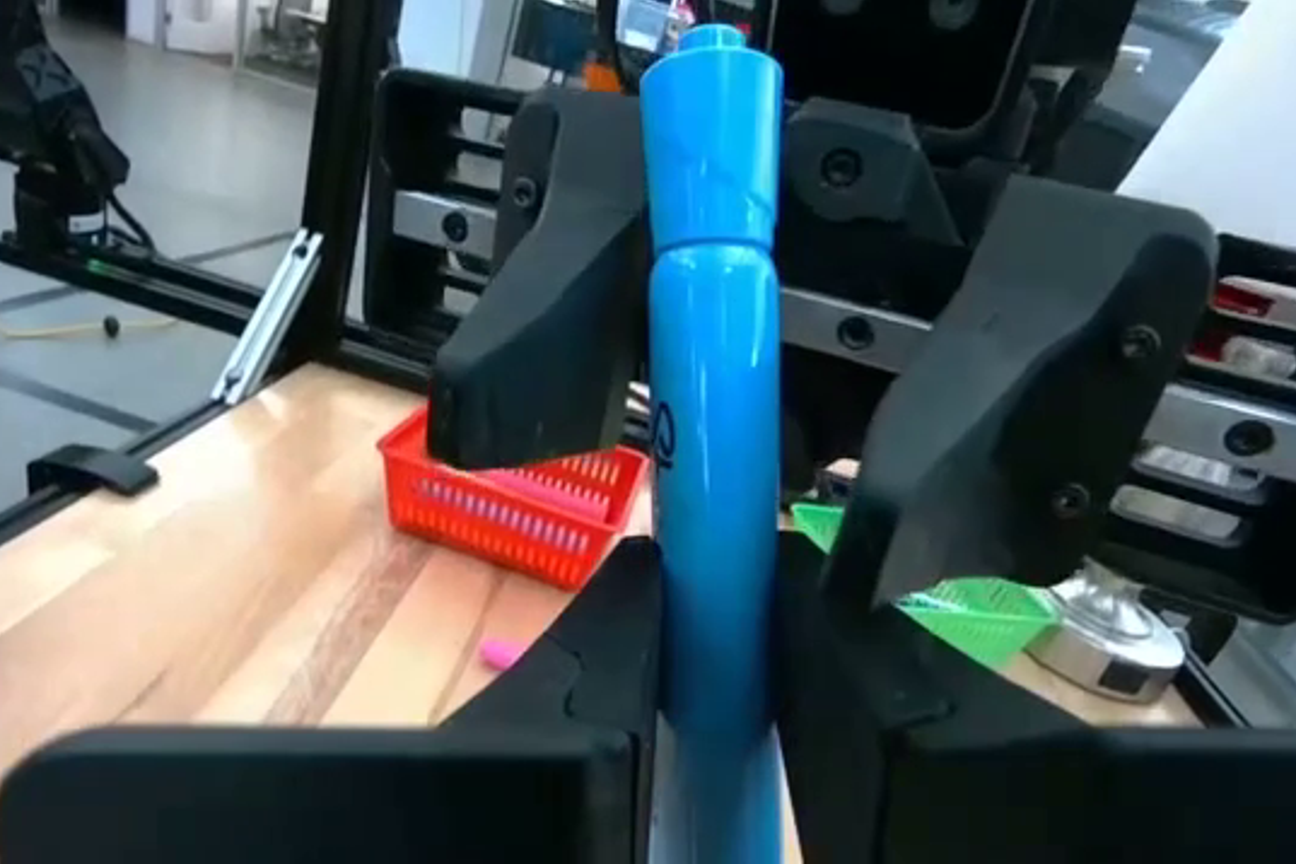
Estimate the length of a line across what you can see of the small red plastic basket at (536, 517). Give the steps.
Actual span ~ 16.2 cm
Edge pixels: (387, 477), (624, 524)
Span in the image = sqrt((624 - 387)**2 + (524 - 477)**2) = 242 px
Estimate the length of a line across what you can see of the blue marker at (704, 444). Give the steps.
Actual span ~ 1.5 cm
Edge pixels: (655, 444), (778, 444)
Span in the image = 778 - 655 = 123 px
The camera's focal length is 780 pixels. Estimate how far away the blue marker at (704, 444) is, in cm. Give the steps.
Depth = focal length * actual span / span in the image = 780 * 1.5 / 123 = 9.5 cm
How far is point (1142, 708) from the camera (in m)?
0.534
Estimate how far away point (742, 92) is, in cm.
9.5
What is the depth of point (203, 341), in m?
2.426
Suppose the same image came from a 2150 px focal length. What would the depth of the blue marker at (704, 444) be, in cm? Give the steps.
Depth = focal length * actual span / span in the image = 2150 * 1.5 / 123 = 26.2 cm
